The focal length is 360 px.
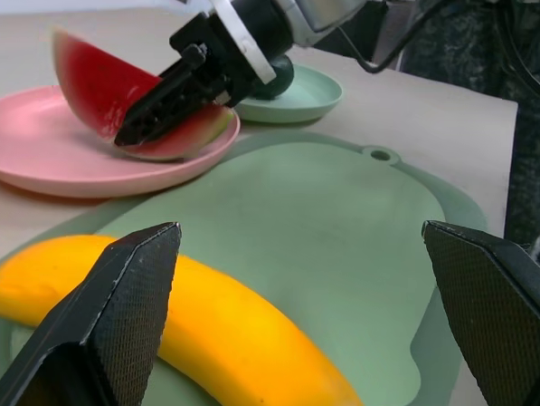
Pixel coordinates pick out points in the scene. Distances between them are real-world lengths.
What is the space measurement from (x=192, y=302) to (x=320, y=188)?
16.4 centimetres

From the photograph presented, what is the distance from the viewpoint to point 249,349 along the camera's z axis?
0.122 meters

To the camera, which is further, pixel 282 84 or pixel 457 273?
pixel 282 84

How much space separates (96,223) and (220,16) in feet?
0.476

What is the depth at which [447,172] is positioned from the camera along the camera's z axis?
0.326m

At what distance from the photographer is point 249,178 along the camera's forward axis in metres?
0.270

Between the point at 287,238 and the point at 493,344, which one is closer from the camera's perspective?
the point at 493,344

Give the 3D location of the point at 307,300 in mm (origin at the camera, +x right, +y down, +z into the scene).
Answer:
(19, 50, 182)

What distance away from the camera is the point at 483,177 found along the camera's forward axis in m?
0.327

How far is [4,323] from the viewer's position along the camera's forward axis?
147 millimetres

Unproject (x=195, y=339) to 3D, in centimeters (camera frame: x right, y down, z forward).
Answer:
(-2.7, 4.9, 12.7)

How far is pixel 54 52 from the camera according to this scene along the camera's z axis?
0.232 metres

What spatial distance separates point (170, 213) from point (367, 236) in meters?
0.128

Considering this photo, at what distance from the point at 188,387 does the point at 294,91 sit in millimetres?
388

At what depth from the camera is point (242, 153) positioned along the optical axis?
30.2cm

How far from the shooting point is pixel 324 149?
33.1cm

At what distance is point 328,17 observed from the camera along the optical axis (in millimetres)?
223

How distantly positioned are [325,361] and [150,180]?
0.507 feet

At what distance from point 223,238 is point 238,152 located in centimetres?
11.0

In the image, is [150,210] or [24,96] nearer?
[150,210]

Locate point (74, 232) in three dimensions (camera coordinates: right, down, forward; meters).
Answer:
(-0.110, 0.017, 0.199)

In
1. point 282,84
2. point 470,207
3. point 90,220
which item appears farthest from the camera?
point 282,84

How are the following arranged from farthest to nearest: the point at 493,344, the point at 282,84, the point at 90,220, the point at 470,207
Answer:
the point at 282,84 → the point at 470,207 → the point at 90,220 → the point at 493,344
